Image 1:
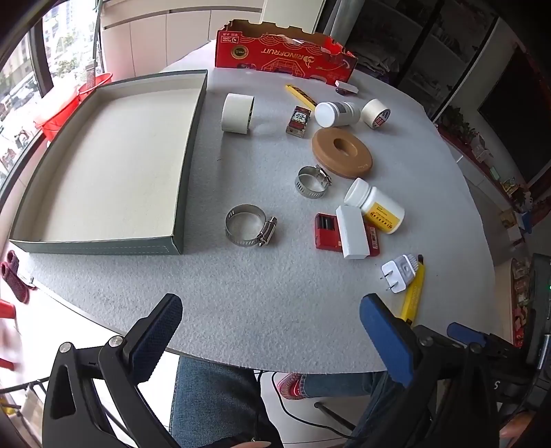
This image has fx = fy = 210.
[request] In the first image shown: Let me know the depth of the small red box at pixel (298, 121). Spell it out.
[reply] two hundred fifty-five millimetres
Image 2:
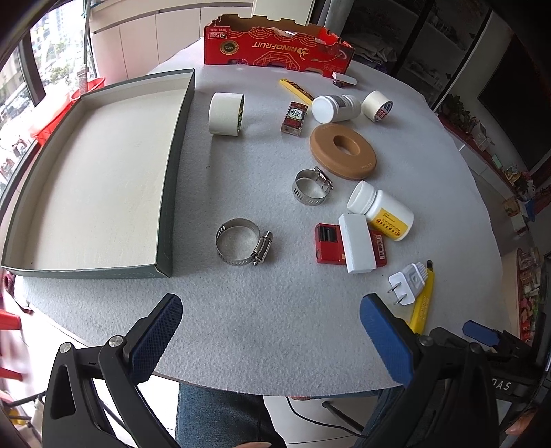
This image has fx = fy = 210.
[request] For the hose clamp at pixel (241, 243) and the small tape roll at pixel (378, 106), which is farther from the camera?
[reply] the small tape roll
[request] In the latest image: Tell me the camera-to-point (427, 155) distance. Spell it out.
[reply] two hundred ninety-one millimetres
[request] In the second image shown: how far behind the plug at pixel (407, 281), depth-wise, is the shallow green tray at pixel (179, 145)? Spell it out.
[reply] thirty-one millimetres
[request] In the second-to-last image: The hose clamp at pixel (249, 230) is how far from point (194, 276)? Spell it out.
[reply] sixty-two millimetres
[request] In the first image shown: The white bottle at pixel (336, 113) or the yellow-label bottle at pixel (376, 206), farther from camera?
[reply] the white bottle
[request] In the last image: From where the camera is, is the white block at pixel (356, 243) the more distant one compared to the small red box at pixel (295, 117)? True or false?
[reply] false
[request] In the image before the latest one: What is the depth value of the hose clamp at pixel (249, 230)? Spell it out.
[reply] one hundred eighty-four millimetres
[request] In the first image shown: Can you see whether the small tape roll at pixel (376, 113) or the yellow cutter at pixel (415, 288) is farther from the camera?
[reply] the small tape roll
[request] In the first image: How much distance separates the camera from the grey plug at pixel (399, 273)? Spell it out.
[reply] one hundred seventy-four millimetres
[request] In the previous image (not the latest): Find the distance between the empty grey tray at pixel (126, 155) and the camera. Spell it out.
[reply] one hundred eighty-seven millimetres
